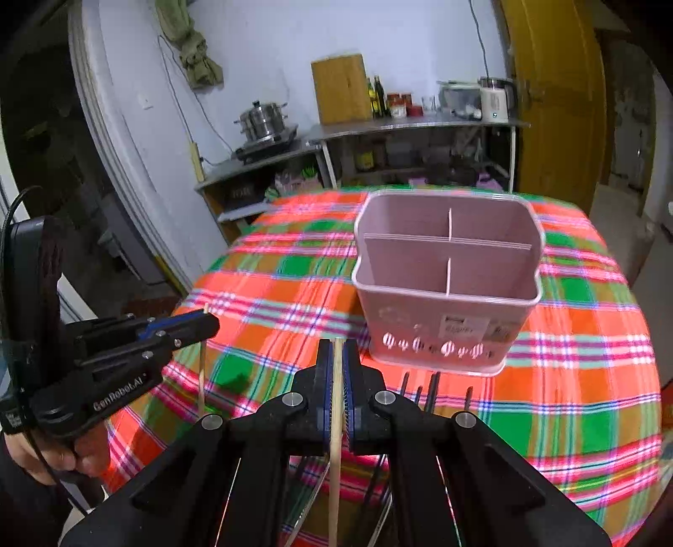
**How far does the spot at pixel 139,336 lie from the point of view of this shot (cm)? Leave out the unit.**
13.2

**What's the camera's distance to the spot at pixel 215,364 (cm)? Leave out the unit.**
30.0

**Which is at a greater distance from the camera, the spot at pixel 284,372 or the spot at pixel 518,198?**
spot at pixel 284,372

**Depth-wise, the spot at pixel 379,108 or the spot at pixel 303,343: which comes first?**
spot at pixel 303,343

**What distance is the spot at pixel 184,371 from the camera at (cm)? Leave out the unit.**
30.2

